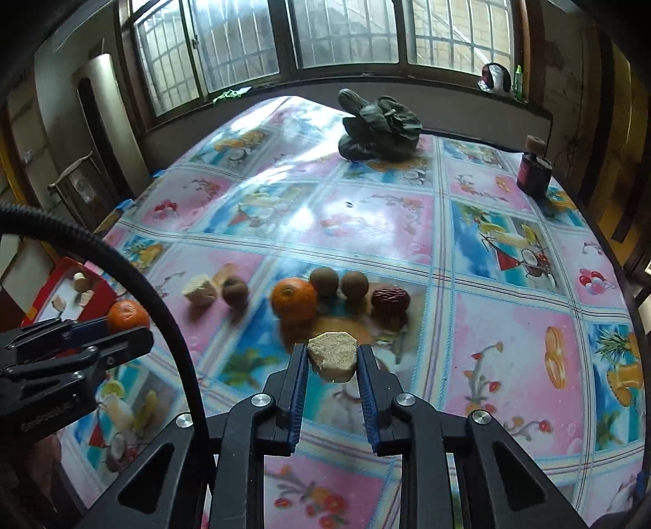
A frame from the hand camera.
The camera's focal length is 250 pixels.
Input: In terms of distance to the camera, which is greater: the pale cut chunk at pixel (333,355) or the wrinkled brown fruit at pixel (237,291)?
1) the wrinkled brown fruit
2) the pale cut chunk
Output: 1
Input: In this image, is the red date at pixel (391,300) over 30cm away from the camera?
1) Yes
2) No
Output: 2
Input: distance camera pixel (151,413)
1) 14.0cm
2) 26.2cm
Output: 1
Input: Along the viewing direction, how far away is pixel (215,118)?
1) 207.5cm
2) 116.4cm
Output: 2
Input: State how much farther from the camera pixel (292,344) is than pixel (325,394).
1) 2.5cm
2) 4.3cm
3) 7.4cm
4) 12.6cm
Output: 1
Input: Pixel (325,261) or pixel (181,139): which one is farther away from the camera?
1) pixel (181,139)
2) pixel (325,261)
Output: 1
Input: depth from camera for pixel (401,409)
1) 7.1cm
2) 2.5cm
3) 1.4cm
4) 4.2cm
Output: 1
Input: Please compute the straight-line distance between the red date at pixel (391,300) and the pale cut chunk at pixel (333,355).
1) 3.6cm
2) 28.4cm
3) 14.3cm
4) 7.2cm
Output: 4
